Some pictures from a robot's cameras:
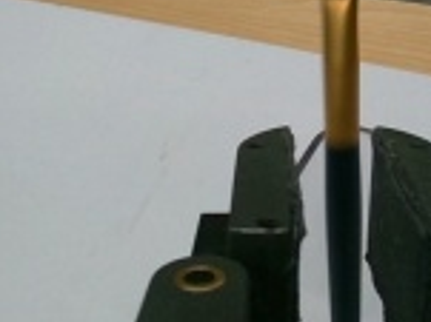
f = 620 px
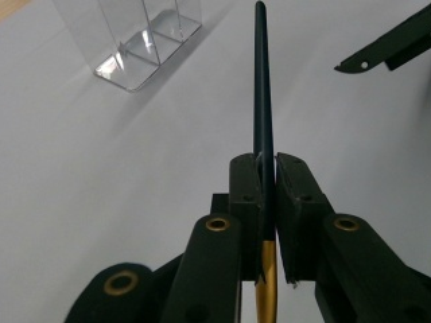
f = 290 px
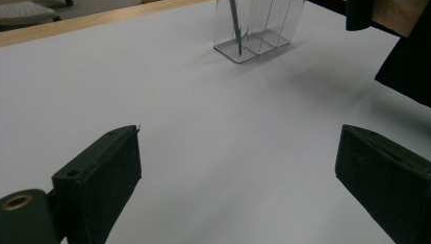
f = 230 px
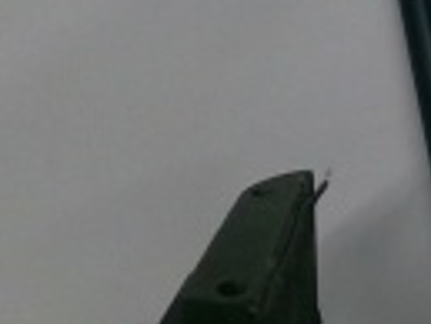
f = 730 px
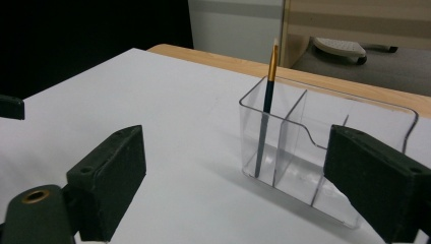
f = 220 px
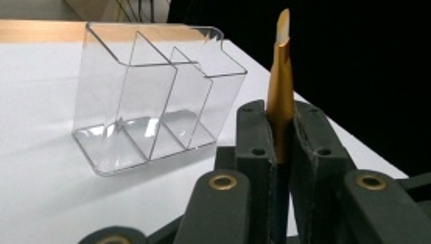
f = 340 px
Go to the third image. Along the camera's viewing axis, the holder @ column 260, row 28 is 29.7 centimeters out.
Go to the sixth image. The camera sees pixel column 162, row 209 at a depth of 26.4 centimeters.
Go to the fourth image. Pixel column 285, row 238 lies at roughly 8.2 centimeters from the camera.
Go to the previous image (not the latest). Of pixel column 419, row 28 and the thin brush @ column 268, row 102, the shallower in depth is the thin brush @ column 268, row 102.
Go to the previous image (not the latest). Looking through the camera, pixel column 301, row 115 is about 22.7 centimeters away.
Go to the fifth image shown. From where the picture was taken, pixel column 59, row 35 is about 93.4 centimeters away.
